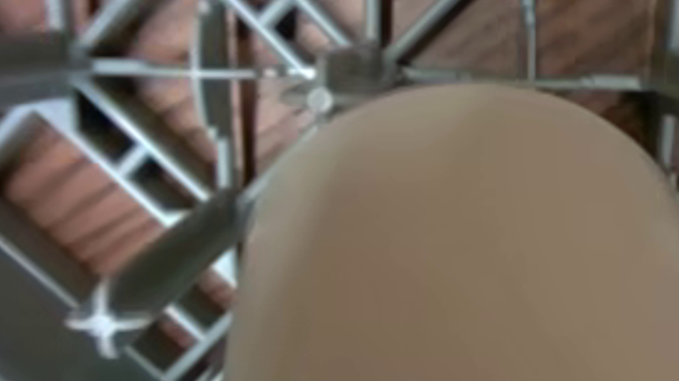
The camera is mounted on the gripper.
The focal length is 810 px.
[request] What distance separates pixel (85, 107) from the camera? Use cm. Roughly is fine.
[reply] The depth is 23 cm.
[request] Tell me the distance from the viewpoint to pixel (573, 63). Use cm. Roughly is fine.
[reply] Around 20 cm.
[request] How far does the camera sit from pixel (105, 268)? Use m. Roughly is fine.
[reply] 0.24 m or so.
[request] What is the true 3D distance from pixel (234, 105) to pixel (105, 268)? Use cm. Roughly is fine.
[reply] approx 6 cm
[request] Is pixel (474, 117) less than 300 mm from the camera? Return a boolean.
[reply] true
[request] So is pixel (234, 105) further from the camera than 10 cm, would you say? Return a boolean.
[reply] true
